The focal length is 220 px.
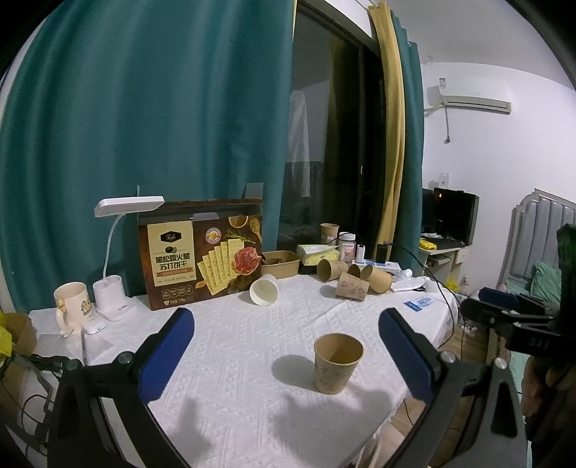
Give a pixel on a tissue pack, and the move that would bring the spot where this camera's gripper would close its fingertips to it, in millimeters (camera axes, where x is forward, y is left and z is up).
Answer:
(319, 253), offset (597, -113, 9)

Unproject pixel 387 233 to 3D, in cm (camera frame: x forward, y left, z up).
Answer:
(117.2, -58.4, 6.6)

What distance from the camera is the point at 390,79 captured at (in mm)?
918

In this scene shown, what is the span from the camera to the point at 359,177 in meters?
1.26

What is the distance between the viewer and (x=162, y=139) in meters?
0.47

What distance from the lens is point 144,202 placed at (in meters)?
0.34

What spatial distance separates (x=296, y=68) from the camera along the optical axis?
1330mm

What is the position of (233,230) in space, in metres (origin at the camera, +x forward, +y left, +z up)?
(0.558, 0.132, 0.037)

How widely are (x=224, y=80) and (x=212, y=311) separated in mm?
664

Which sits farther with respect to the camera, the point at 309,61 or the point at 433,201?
the point at 433,201

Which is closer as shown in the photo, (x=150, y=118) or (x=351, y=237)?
(x=150, y=118)

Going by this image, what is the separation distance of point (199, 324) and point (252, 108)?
23.88 inches

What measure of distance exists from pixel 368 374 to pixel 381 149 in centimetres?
122.1

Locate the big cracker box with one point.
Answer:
[202,257]

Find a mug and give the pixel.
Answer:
(71,304)

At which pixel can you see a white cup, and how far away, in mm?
(264,291), 554 mm

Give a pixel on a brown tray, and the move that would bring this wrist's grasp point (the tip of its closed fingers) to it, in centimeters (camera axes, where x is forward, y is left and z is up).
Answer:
[281, 264], offset (56.2, 1.2, -2.6)

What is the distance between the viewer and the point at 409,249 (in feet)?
3.80

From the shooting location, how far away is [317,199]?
152.2cm

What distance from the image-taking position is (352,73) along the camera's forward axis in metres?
1.13

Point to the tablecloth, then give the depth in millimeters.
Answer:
(234, 345), 392 millimeters

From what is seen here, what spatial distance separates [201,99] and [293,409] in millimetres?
740

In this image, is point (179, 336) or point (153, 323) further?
point (153, 323)
